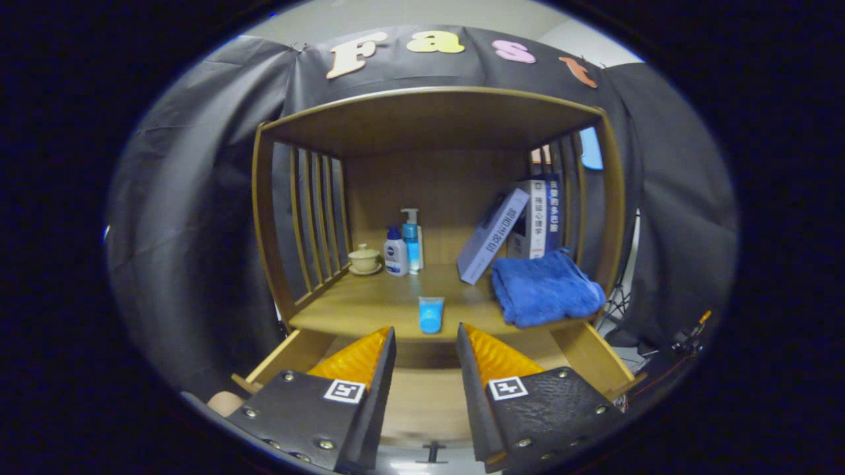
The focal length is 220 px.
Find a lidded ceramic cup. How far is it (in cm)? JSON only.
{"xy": [364, 258], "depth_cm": 54.3}
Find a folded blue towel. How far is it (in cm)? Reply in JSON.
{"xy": [544, 288], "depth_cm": 29.6}
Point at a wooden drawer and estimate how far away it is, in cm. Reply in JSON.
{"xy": [587, 359], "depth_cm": 24.1}
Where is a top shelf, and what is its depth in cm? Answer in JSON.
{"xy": [429, 116], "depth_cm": 31.9}
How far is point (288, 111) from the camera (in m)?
0.544
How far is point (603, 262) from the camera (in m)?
0.265
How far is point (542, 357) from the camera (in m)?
0.325
